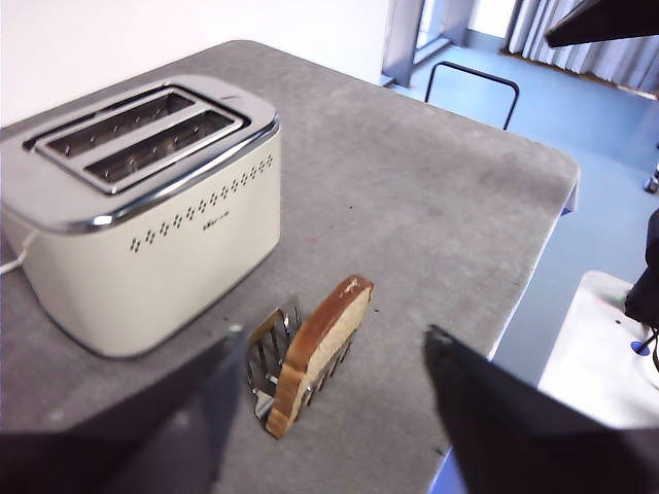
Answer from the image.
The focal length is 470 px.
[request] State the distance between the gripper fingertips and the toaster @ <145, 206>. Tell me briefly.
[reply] 27.2 centimeters.
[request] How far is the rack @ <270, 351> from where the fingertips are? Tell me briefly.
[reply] 36.0 centimeters.
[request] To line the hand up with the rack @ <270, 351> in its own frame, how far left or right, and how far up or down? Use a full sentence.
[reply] Move the gripper 6.8 centimeters to the left and 19.5 centimeters down.
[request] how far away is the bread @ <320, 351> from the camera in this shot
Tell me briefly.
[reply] I'd estimate 34.4 centimeters.
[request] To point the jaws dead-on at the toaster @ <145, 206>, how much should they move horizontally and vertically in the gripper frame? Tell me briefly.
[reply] Go 14.5 centimeters to the left and 2.4 centimeters down.
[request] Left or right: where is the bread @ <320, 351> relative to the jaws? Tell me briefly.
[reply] Confirmed: left.
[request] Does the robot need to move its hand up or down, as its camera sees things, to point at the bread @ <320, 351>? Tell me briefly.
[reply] Camera frame says down.
